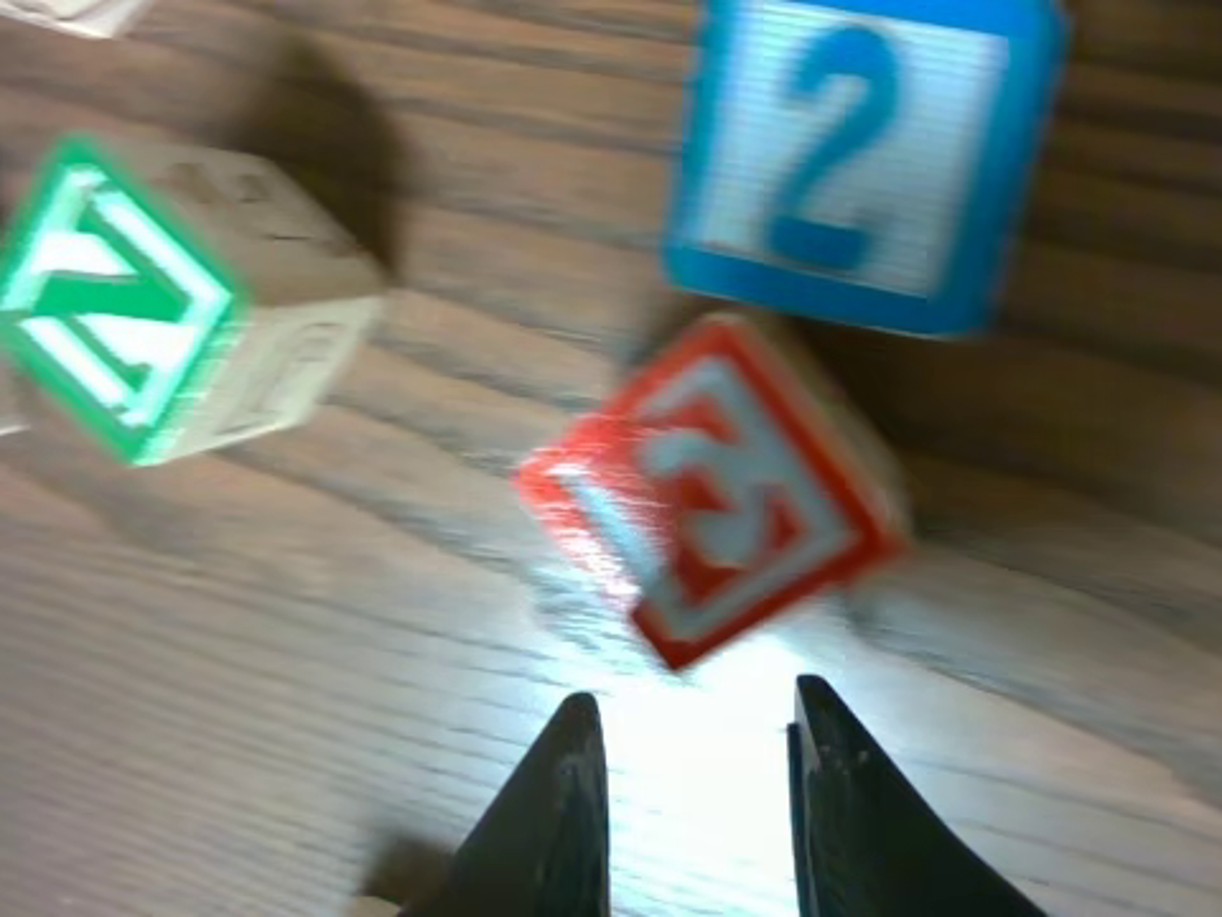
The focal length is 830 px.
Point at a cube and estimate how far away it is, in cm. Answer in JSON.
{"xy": [182, 294], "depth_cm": 9.4}
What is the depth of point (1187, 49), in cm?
9.3
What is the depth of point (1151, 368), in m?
0.100
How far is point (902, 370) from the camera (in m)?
0.107
